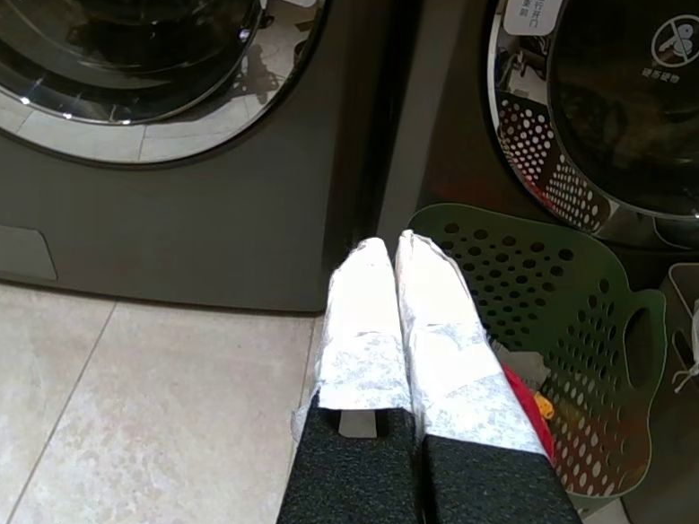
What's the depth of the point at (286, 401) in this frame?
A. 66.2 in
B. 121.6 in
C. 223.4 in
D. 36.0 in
D. 36.0 in
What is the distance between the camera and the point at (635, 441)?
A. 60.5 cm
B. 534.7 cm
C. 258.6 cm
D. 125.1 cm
A. 60.5 cm
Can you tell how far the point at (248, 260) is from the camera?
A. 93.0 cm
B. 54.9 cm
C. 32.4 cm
A. 93.0 cm
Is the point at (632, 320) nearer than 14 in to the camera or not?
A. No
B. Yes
A. No
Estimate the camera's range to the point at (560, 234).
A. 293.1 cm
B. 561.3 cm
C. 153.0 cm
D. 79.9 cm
D. 79.9 cm
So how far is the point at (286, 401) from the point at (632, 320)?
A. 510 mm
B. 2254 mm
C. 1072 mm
A. 510 mm
